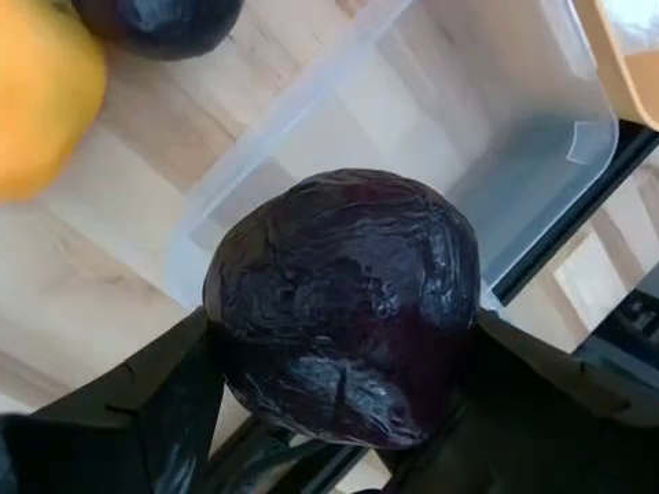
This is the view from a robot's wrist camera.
> Estimate the distance from the camera to the surface at (553, 324).
roughly 347 mm
> Depth reading at the surface at (571, 390)?
roughly 68 mm
> Looking at this photo, what's the depth of the surface at (415, 173)?
roughly 253 mm
> Is the surface at (390, 427) more than 110 mm from where the picture was taken?
no
